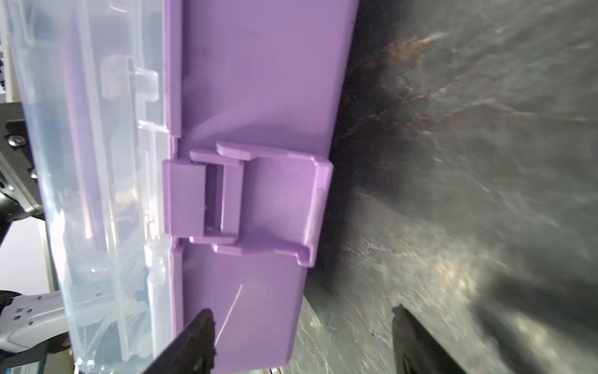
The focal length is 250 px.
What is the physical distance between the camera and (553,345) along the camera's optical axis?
2.96 inches

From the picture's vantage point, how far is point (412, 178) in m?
0.117

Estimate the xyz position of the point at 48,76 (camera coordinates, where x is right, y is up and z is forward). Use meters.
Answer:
(-0.089, 0.037, 0.090)

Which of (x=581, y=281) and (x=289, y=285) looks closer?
(x=581, y=281)

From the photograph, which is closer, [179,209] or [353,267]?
[179,209]

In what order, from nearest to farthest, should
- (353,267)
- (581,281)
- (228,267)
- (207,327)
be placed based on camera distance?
(581,281), (207,327), (228,267), (353,267)

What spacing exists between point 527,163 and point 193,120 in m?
0.114

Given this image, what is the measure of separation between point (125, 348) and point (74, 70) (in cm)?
12.5

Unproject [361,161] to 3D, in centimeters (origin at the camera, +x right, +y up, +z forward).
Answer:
(3.7, 1.4, 14.9)

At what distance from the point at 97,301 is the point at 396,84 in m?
0.176

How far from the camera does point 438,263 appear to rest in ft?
0.353

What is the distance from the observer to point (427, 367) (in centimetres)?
7.6

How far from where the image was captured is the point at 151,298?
123 mm

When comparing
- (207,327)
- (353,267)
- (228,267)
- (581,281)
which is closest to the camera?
(581,281)

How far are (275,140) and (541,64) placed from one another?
0.089 metres

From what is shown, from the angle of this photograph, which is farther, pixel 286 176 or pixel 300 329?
pixel 300 329

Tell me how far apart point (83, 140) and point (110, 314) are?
81mm

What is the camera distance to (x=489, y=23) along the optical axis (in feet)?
0.284

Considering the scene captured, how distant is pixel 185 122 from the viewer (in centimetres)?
9.6

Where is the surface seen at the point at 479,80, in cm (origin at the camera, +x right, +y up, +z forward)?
(6.5, 3.6, 9.0)

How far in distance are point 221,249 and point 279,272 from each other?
0.035 meters

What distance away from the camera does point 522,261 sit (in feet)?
0.265

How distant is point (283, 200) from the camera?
0.359ft
